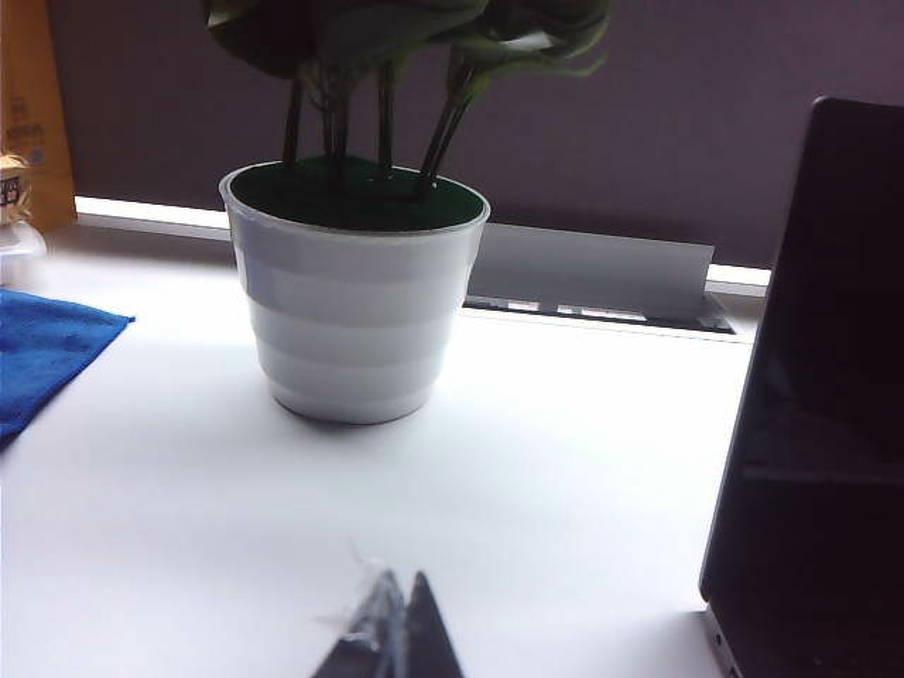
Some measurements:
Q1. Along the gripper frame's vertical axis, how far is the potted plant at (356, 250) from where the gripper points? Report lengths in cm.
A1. 4 down

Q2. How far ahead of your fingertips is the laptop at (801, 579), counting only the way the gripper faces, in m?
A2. 0.14

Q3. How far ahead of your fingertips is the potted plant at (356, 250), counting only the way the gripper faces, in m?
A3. 0.25

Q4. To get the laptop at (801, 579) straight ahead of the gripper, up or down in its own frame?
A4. down

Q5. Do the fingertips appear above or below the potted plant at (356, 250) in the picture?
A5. below

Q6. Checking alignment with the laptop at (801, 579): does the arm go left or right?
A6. right

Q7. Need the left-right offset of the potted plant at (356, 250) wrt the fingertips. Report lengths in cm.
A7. 5 to the left

